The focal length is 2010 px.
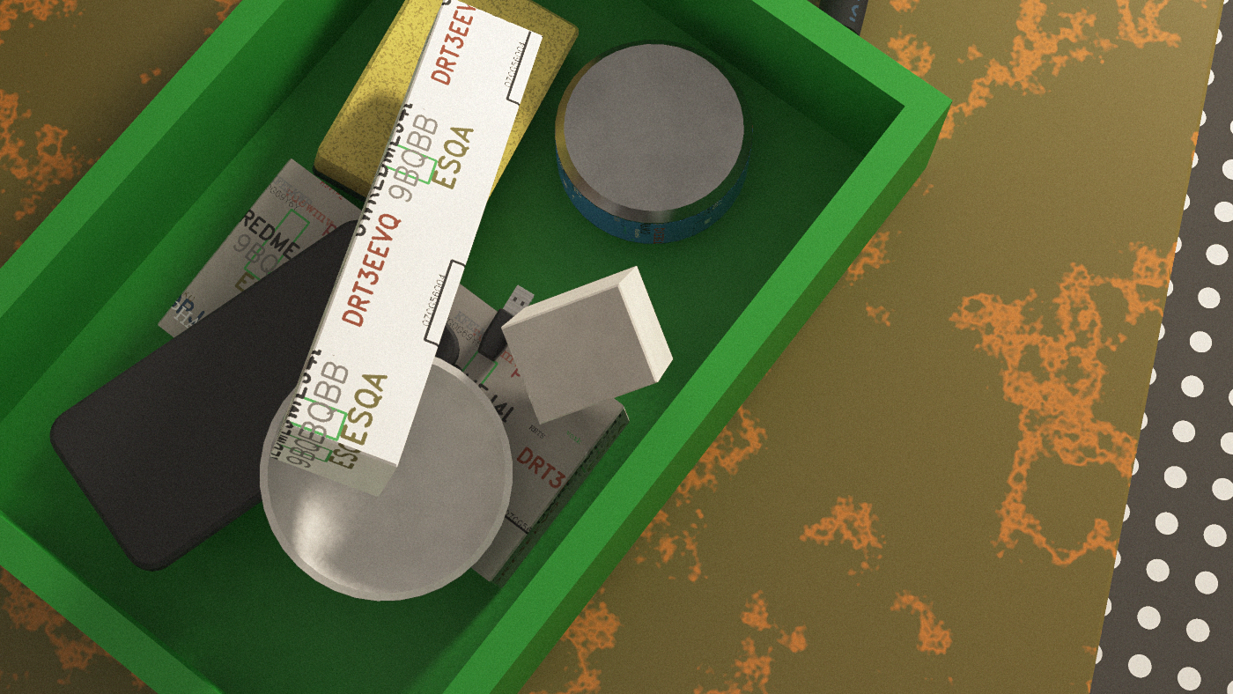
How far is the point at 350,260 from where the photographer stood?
756 millimetres

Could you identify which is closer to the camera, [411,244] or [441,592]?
[411,244]

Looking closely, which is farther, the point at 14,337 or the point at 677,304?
the point at 677,304

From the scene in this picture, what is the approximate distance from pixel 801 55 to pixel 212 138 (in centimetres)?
25.4

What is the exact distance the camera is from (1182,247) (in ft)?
5.684

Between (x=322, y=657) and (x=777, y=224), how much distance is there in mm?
270

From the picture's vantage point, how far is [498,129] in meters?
0.801

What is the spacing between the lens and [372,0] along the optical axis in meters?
0.917

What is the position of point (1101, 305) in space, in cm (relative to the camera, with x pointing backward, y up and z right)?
(-87.8, 1.8, 21.1)

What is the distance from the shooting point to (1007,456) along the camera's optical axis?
2.819 ft

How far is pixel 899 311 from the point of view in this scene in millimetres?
878

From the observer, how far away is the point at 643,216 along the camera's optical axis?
0.852 metres

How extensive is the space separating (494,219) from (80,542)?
0.735 ft

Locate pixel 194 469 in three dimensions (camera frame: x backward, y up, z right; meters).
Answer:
(-0.799, -0.049, -0.168)

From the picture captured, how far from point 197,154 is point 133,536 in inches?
6.75

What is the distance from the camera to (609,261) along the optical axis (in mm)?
881
